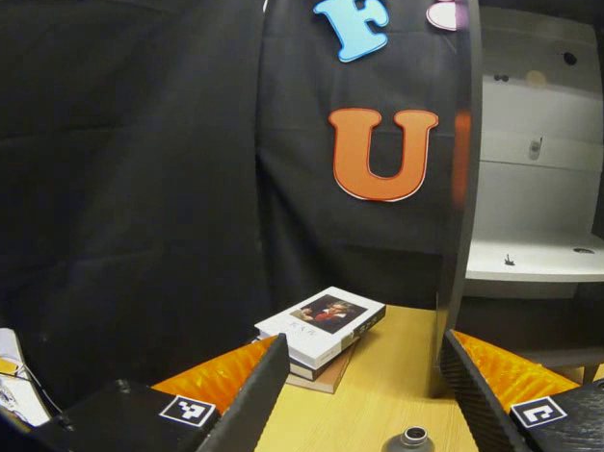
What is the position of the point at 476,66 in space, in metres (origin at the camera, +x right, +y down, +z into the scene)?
(0.199, -0.219, 0.278)

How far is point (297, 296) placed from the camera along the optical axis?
101.9 centimetres

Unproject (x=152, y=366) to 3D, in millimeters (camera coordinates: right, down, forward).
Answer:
(-470, 469, 752)

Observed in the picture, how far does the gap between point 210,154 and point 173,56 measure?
32.2cm

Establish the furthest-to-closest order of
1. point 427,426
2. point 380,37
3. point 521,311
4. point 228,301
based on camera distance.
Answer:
point 228,301 → point 380,37 → point 521,311 → point 427,426

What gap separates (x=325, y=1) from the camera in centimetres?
75.1

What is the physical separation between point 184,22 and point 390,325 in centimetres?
105.5

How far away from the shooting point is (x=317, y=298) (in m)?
0.686

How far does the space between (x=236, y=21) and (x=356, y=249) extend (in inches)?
33.77

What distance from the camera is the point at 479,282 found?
58.5cm

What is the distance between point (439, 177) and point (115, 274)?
88.6 centimetres

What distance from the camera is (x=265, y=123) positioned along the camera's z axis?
0.883 meters

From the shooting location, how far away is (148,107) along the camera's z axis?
0.633 metres

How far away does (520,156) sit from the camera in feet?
1.632

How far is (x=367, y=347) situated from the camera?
2.166 feet

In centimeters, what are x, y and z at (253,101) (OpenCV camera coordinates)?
(-16.1, -41.4, 84.9)

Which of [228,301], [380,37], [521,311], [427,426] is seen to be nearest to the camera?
[427,426]

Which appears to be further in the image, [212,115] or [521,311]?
[212,115]

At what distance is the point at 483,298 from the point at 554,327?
0.187m

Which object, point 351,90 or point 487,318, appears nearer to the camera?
point 487,318

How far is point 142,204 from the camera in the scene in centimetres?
69.3

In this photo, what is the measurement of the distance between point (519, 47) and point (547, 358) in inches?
28.51

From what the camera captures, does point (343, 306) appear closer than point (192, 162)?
Yes
